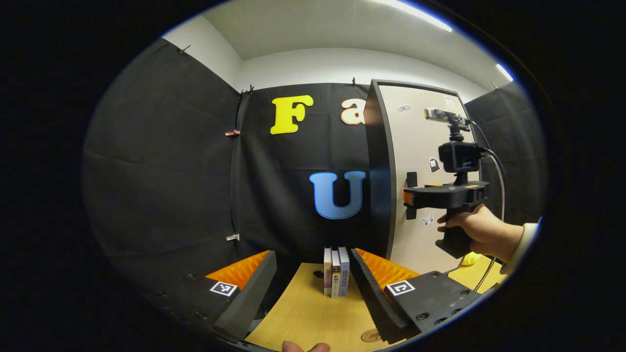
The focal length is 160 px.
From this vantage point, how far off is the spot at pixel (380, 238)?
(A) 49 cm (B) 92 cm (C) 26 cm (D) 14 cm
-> A
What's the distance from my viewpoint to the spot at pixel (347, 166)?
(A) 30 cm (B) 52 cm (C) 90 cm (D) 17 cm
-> C
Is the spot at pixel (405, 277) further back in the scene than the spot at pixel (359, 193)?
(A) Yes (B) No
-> B
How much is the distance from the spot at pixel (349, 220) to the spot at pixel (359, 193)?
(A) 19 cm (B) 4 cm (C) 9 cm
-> A
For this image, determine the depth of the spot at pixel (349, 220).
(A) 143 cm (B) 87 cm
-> B
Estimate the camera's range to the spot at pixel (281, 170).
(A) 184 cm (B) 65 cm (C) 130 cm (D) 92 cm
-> D
